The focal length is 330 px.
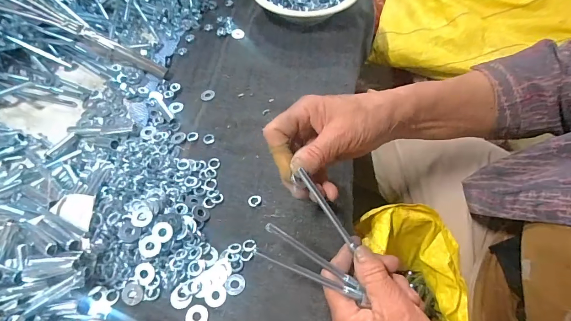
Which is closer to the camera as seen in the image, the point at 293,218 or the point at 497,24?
the point at 293,218

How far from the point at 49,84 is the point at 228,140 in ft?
0.884

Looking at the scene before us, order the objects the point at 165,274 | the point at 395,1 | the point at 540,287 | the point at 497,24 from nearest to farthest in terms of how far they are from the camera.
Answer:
the point at 540,287
the point at 165,274
the point at 497,24
the point at 395,1

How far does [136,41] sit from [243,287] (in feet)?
1.332

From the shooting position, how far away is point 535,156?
0.312 meters

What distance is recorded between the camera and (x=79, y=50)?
48.1 centimetres

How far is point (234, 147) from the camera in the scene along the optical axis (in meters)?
0.396

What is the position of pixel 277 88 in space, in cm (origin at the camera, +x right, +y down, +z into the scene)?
(-1.1, -9.8, 45.4)

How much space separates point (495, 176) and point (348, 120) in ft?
0.675

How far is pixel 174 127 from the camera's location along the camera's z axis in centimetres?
40.9

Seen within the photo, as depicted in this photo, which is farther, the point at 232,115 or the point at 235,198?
the point at 232,115

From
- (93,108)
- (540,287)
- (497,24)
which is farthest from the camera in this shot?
(497,24)

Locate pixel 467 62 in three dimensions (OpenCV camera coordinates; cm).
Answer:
(35.2, -18.9, 64.8)

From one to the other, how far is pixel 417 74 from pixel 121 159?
61.3 cm

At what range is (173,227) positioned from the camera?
0.317m

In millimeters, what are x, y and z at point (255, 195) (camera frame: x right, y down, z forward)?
(-33, 37, 360)

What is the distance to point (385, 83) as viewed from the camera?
0.754 meters

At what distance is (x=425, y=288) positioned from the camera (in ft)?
1.780

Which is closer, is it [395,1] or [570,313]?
[570,313]

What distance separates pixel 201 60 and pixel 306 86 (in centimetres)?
15.9

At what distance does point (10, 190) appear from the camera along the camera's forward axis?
34.8 cm

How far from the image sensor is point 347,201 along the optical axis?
0.374m

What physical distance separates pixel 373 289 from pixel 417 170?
282 millimetres
